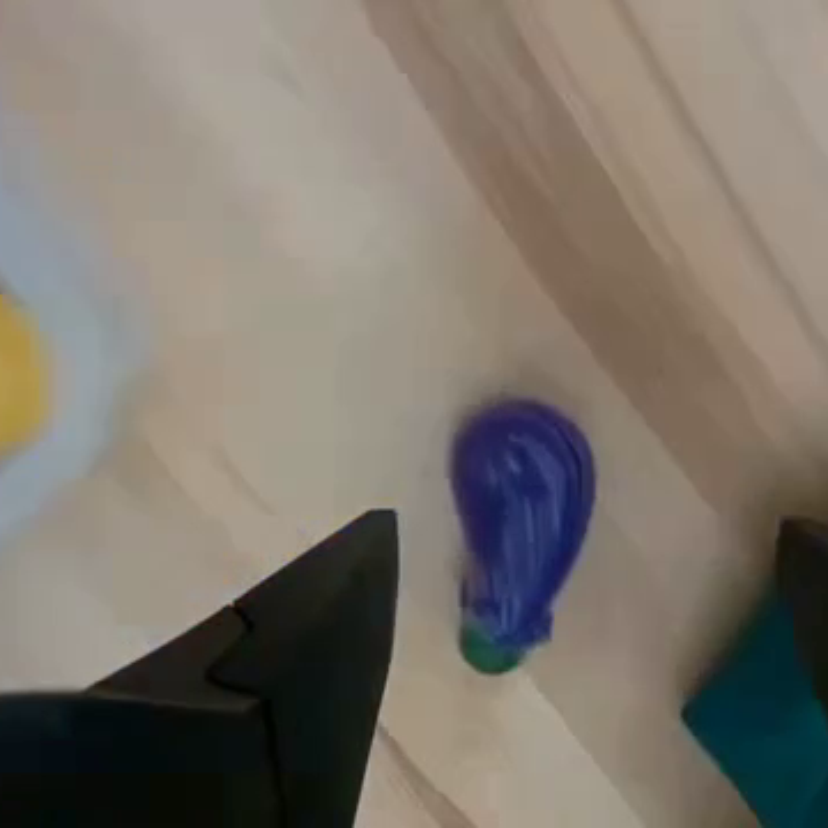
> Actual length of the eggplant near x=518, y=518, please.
6.8cm
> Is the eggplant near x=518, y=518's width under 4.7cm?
Yes
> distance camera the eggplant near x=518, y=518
17.8cm
